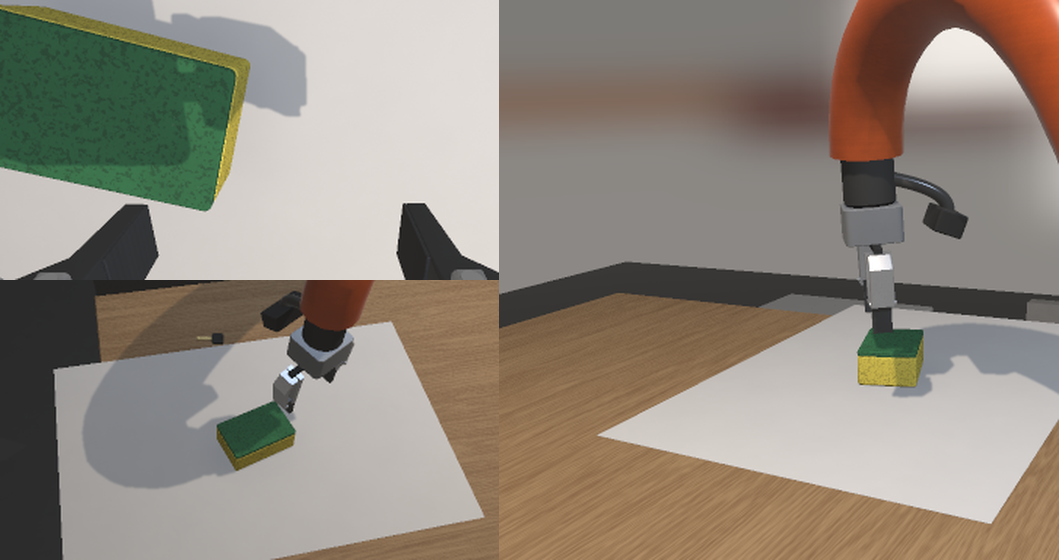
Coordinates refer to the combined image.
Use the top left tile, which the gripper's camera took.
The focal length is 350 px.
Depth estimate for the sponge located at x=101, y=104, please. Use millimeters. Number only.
150
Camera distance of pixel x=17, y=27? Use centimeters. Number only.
14.6
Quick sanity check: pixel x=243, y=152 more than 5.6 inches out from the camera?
Yes
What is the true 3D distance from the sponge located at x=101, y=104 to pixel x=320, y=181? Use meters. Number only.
0.109
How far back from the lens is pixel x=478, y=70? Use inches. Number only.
6.0
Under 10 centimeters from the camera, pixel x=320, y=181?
No
